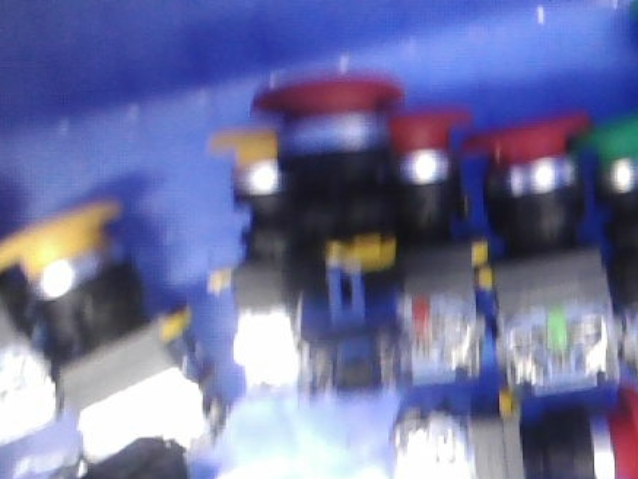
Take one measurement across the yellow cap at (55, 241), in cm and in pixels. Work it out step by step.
Real size ≈ 1.1 cm
Edge pixels: (46, 221), (64, 259)
Size in pixels = √((64 − 46)² + (259 − 221)²) = 42 px
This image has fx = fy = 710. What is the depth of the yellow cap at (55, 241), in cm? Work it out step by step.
Distance = focal length × real size / size in pixels = 710 × 1.1 / 42 = 18.6 cm
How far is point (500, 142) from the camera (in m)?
0.199
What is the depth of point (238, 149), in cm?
19.9
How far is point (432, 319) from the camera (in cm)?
20.5
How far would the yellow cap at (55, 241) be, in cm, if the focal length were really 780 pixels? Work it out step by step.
Distance = focal length × real size / size in pixels = 780 × 1.1 / 42 = 20.4 cm
